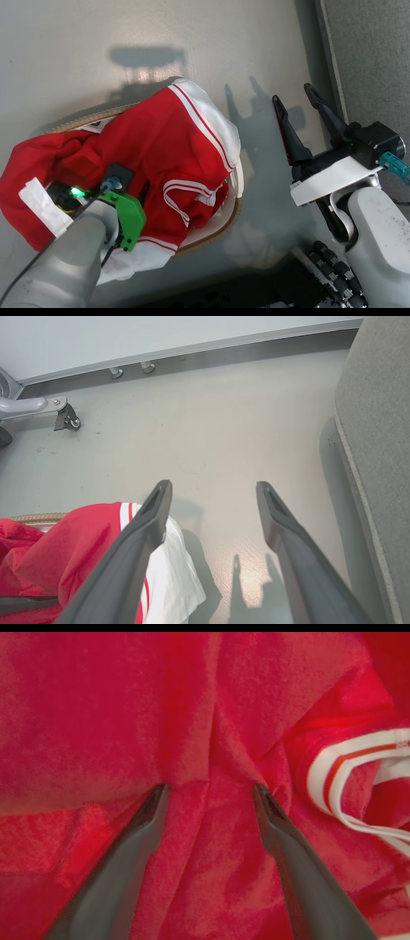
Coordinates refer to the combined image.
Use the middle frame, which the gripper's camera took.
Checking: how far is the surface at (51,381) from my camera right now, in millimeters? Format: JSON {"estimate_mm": 715}
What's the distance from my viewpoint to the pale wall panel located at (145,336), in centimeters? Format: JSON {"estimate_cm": 48.1}
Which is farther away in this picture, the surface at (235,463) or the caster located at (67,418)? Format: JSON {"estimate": "caster located at (67,418)"}
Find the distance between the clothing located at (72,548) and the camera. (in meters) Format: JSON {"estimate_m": 0.229}
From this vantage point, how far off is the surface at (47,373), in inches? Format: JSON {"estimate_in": 22.9}
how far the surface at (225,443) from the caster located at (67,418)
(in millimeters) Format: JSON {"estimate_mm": 402}
